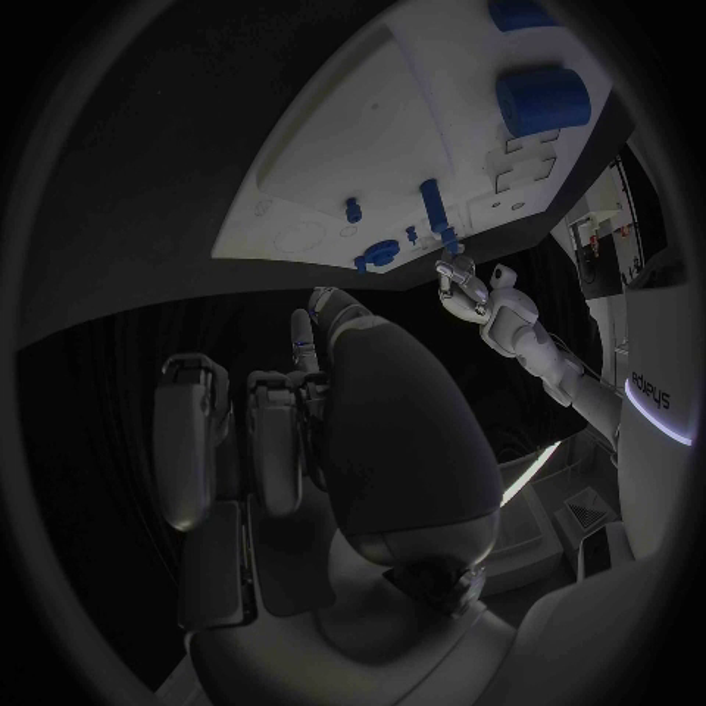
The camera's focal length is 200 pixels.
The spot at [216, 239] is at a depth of 148 millimeters.
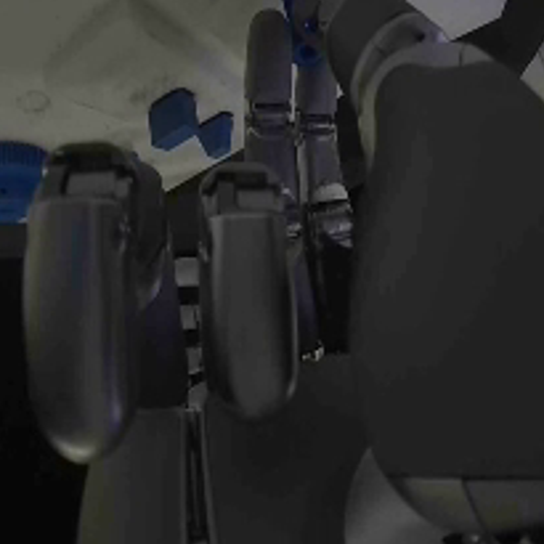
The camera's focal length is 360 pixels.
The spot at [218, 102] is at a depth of 188 millimeters.
